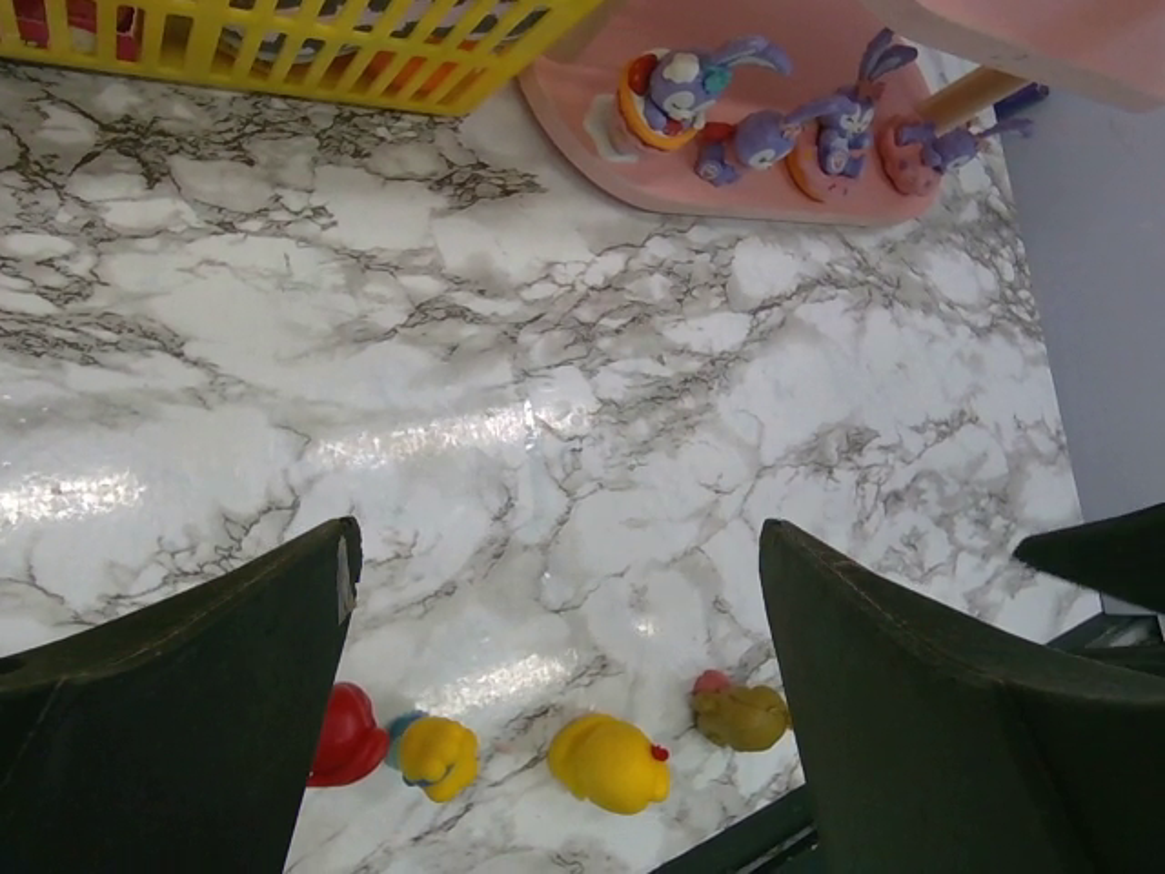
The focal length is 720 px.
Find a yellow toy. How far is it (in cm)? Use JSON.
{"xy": [605, 760], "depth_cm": 32.3}
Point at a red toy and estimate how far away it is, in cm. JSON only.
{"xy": [354, 745], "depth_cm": 26.1}
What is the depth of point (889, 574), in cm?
51.8
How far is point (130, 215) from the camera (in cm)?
28.9
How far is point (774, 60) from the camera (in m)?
0.314
